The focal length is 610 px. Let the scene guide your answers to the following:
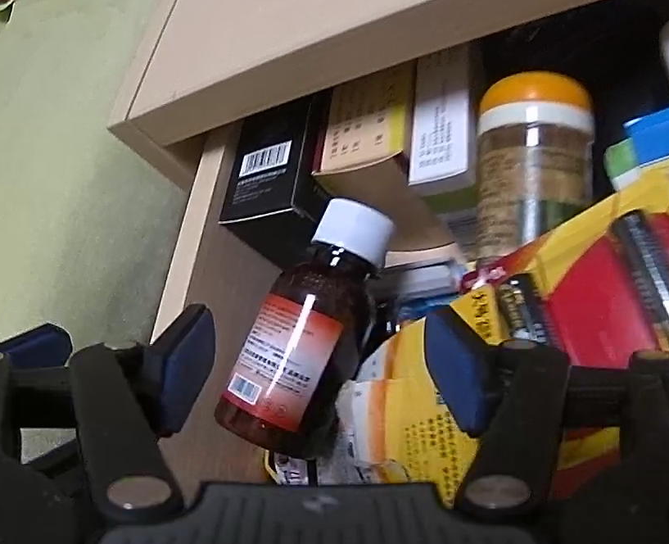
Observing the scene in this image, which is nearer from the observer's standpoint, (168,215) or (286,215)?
(286,215)

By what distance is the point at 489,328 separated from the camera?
18.3cm

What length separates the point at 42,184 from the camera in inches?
17.21

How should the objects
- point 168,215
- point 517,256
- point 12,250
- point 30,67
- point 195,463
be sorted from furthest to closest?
point 30,67 > point 168,215 > point 12,250 > point 195,463 > point 517,256

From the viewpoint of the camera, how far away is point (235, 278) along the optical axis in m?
0.271

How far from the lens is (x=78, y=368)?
89 millimetres

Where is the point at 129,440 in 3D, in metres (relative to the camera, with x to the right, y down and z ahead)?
(-0.025, 0.022, 0.071)

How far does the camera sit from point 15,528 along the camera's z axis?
1.99 inches

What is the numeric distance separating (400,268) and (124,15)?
40.4cm

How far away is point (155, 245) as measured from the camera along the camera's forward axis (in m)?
0.459

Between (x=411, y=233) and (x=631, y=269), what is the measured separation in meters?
0.127

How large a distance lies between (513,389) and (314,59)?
0.163 metres

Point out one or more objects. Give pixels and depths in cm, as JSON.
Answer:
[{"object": "battery pack", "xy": [619, 292], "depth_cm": 17.1}, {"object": "brown bottle", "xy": [304, 333], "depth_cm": 22.0}, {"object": "jar", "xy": [533, 145], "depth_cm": 20.0}]

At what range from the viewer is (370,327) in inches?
9.25

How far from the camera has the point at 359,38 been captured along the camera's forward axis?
0.202 meters

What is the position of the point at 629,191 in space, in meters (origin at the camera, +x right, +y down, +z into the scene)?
(0.094, -0.023, 0.177)

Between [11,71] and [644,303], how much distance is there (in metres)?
0.688

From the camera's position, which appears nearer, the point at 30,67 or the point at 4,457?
the point at 4,457
